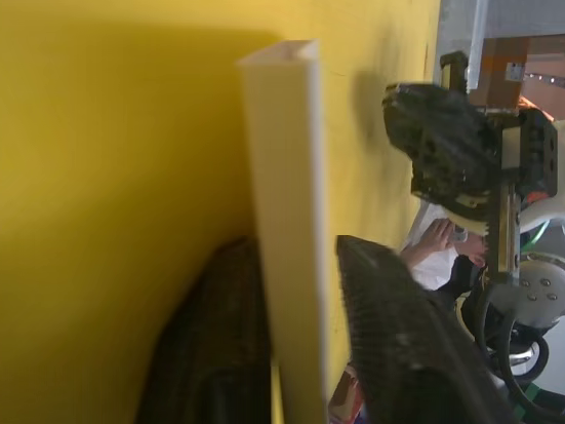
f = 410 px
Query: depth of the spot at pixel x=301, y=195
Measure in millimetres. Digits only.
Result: 59
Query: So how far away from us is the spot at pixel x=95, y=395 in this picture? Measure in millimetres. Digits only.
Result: 61
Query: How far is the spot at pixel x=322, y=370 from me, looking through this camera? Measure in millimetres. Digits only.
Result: 72
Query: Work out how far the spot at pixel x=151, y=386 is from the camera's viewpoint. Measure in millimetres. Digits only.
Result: 60
